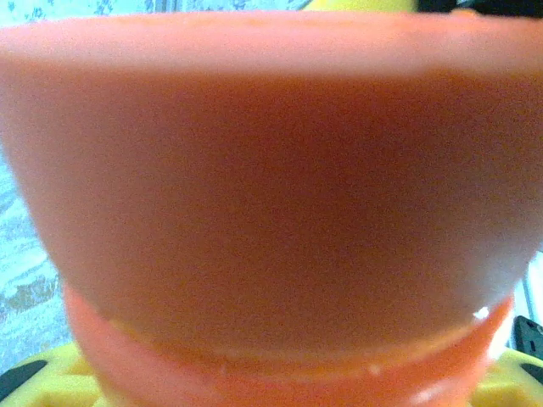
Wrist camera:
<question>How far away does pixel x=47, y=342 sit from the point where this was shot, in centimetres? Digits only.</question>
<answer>28.3</answer>
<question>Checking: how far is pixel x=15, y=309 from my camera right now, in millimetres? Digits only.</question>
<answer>293</answer>
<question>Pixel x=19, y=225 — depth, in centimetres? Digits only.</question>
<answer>34.5</answer>
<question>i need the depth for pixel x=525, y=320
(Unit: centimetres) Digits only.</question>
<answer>47.5</answer>
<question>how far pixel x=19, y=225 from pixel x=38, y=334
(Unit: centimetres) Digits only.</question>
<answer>12.6</answer>
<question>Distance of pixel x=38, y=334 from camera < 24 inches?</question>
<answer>Yes.</answer>
